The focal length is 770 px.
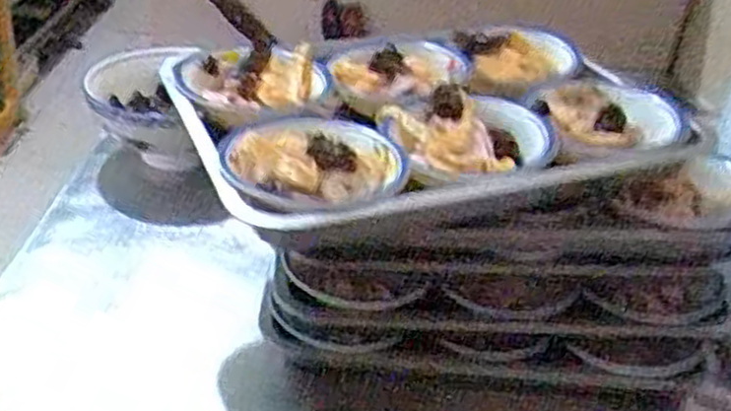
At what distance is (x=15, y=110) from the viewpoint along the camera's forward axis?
216.6cm

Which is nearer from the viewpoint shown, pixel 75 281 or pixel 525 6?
pixel 75 281

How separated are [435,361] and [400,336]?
38 mm

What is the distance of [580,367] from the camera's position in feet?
2.094

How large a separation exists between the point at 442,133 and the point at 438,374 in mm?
204

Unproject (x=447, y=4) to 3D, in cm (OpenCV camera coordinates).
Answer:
(12.1, -29.7, 114.2)

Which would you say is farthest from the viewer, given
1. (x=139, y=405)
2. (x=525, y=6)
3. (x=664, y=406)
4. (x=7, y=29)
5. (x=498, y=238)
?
(x=7, y=29)

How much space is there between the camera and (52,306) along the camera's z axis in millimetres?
745

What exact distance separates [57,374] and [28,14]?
215.8 cm

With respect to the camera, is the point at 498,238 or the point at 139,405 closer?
the point at 498,238

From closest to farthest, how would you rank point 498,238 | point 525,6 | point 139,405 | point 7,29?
point 498,238 < point 139,405 < point 525,6 < point 7,29

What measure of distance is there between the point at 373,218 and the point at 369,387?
0.211 metres

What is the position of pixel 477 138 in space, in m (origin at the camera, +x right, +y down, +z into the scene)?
(0.082, -0.049, 0.571)

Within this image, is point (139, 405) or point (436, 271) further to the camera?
point (139, 405)

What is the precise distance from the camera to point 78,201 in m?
0.837

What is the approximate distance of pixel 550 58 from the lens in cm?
68.1

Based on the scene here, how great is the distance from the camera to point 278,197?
490 mm

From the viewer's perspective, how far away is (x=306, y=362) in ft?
2.090

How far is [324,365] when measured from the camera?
0.636 m

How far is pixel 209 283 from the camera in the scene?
0.760m

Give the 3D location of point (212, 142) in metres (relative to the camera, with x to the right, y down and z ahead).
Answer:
(-0.104, -0.043, 0.519)

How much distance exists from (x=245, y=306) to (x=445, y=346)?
0.212m
